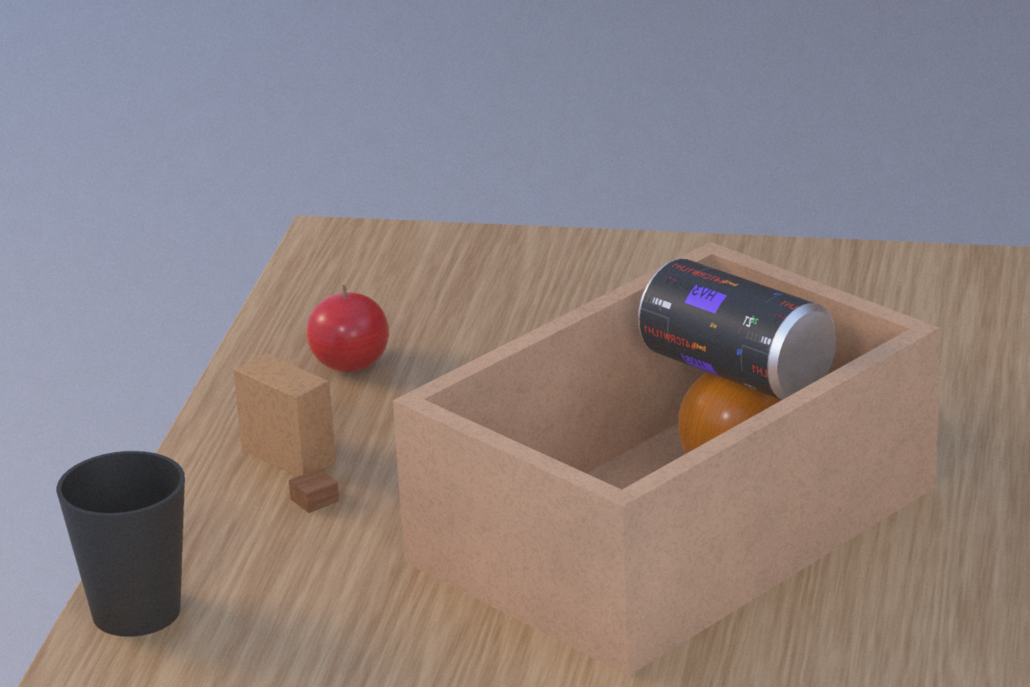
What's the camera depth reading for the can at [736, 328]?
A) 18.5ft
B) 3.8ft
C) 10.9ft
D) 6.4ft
D
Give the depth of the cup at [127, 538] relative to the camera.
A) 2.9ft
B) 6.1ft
B
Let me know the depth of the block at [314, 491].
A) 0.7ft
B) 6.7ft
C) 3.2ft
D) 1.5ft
B
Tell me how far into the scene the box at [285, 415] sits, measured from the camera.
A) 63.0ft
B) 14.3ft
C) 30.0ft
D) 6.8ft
D
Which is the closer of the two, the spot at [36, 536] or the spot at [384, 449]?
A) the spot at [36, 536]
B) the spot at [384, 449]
B
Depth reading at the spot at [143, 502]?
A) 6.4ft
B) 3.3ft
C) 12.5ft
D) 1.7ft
A
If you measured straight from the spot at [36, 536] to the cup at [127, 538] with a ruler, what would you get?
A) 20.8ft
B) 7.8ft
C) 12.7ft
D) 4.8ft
D
